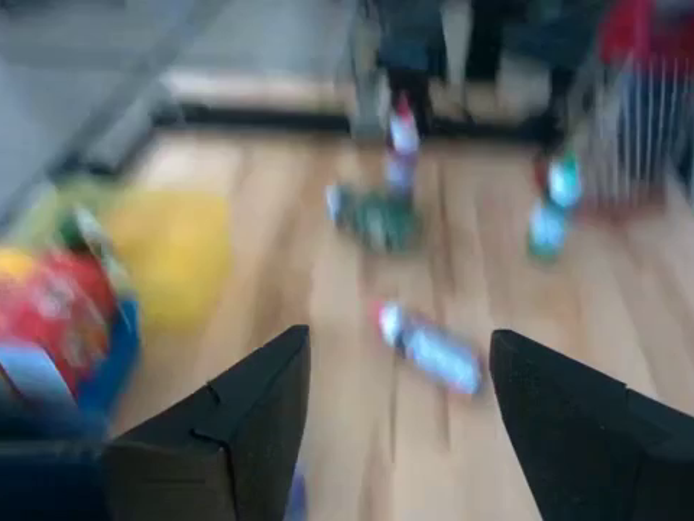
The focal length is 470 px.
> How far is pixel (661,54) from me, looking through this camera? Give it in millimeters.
Somewhere near 472 mm.
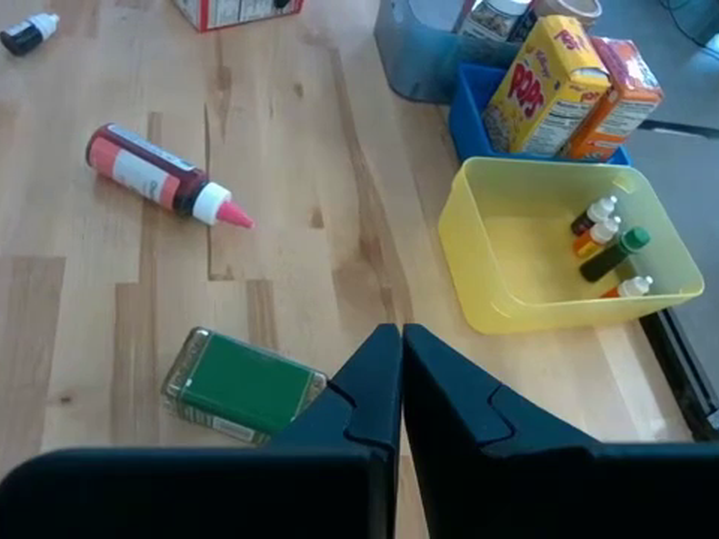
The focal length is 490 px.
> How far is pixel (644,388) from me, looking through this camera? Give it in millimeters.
Somewhere near 386 mm.
